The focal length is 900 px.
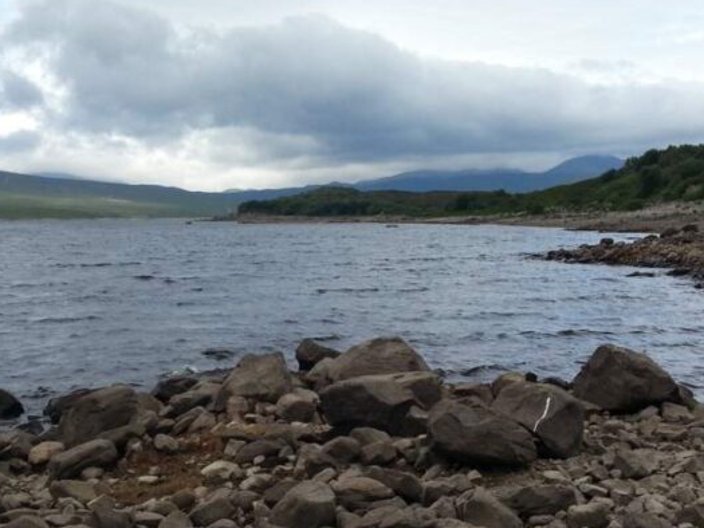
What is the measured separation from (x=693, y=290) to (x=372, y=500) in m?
29.7

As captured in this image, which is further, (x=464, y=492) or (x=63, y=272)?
(x=63, y=272)

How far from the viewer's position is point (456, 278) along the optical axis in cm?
4468

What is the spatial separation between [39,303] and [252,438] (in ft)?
83.5

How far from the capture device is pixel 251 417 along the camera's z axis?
44.9 ft

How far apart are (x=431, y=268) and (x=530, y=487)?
41.9 m

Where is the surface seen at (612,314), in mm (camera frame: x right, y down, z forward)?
(8382, 1636, 29732)

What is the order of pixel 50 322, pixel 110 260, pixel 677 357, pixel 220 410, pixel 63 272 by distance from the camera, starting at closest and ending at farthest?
1. pixel 220 410
2. pixel 677 357
3. pixel 50 322
4. pixel 63 272
5. pixel 110 260

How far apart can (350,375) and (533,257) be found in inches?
1740

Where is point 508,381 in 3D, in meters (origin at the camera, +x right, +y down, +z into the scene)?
(2.54, 1.92, 14.90)

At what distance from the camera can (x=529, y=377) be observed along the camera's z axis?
16.8 meters

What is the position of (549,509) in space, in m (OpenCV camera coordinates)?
(1.94, 2.44, 9.07)

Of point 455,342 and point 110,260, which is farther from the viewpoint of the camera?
point 110,260

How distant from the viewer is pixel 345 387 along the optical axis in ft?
41.2

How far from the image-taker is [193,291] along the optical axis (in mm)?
39614

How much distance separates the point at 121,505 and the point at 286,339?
1517cm

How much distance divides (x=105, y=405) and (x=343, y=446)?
402 cm

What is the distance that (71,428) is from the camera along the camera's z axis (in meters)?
13.1

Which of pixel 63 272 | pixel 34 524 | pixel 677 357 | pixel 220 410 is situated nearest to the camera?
pixel 34 524

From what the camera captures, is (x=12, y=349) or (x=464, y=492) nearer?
(x=464, y=492)

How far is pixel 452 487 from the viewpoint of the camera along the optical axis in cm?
996

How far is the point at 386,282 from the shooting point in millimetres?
43134

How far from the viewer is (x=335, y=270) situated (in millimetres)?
52454
